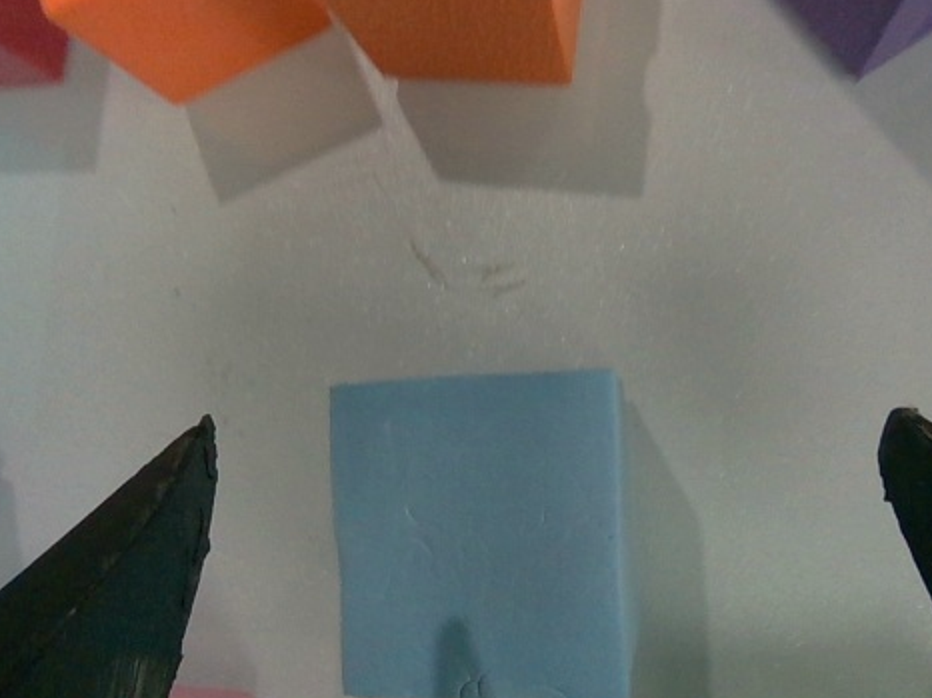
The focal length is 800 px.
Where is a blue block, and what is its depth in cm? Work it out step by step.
Location: (483, 539)
Opposite edges: (339, 552), (624, 535)
Apparent span = sqrt((624 - 339)^2 + (552 - 535)^2) = 286 px
Actual span ≈ 5.6 cm
Depth = focal length * actual span / apparent span = 800 * 5.6 / 286 = 15.7 cm
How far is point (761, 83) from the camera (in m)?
0.226
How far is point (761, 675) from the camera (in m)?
0.196
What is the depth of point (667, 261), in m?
0.222
